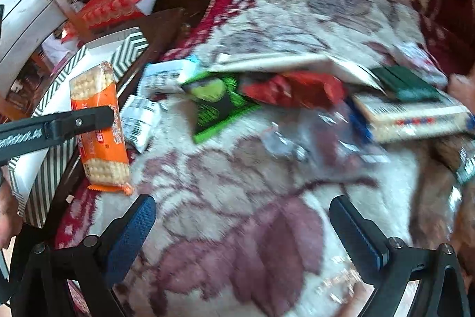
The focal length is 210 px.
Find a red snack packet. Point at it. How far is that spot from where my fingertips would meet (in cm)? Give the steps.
Where the fingertips would meet: pixel (243, 193), depth ≈ 12.9 cm
Red snack packet: pixel (296, 89), depth ≈ 15.1 cm
Ahead = object depth - fingertip depth = 15.1 - 12.9 = 2.2 cm
Right of the fingertips ≈ 3.9 cm
Down from the fingertips ≈ -7.0 cm
Total distance = √(ahead² + right² + down²) = √(2.2² + 3.9² + (-7.0)²) = 8.3 cm
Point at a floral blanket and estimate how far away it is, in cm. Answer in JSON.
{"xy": [242, 259], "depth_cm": 13.1}
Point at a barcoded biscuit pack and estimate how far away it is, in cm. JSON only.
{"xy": [102, 149], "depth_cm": 15.5}
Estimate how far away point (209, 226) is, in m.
0.147
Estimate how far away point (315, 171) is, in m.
0.134
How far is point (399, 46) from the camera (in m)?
0.188
